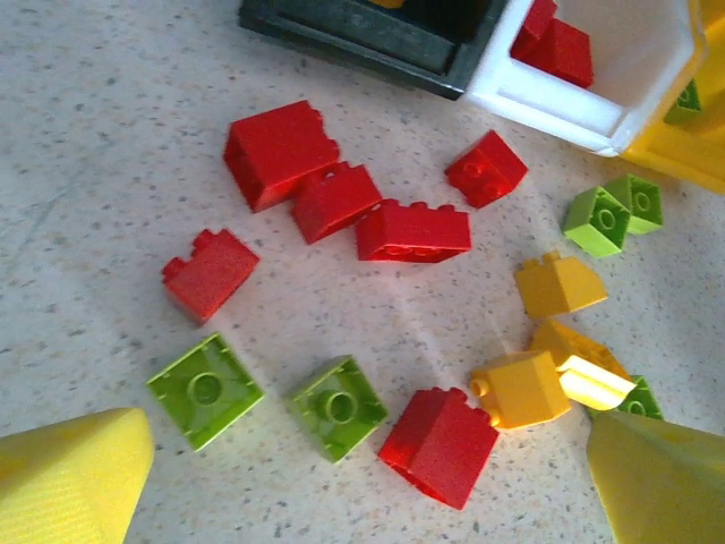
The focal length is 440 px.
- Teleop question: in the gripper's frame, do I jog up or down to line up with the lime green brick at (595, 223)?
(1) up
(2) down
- (2)
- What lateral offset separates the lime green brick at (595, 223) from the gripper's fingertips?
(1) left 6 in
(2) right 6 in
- (2)
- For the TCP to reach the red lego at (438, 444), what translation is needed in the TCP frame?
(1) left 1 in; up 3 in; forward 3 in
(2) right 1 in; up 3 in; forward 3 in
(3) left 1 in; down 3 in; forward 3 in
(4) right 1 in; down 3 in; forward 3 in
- (4)
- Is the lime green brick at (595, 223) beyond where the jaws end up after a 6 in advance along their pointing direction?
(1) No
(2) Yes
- (2)
